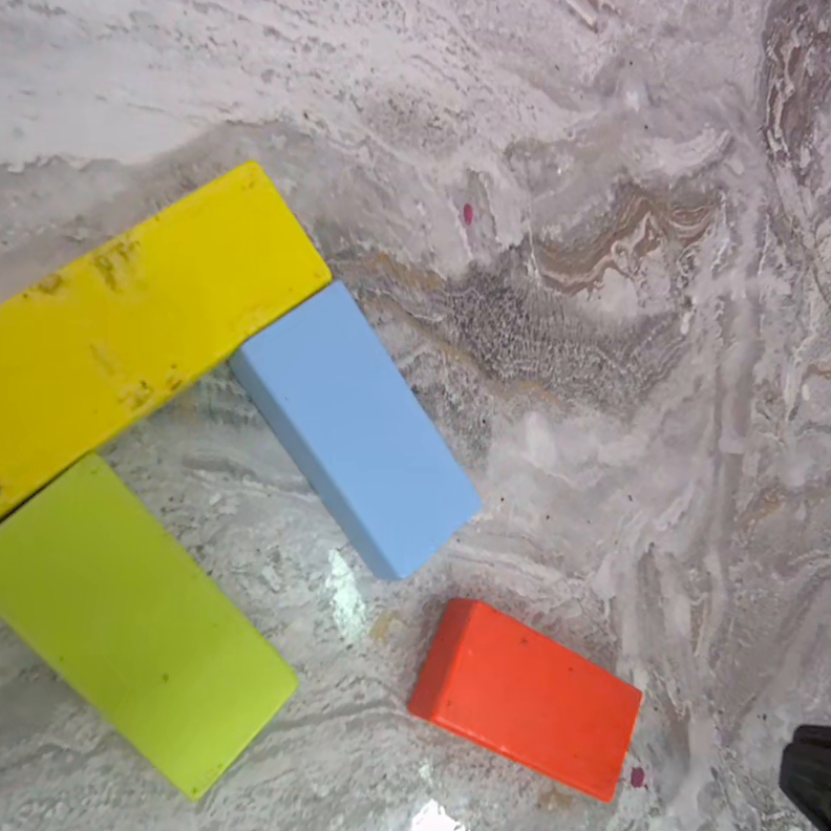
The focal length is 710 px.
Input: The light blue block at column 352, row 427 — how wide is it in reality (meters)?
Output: Probably around 0.03 m.
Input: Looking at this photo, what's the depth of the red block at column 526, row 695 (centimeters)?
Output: I'd say 18 cm.
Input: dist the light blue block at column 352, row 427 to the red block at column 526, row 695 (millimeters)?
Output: Approximately 75 mm.
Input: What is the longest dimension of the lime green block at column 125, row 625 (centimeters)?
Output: around 6 cm
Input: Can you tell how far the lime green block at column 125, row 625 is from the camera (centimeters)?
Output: 13 cm from the camera.
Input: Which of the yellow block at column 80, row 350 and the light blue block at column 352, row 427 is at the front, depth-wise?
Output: It looks like the yellow block is nearer.
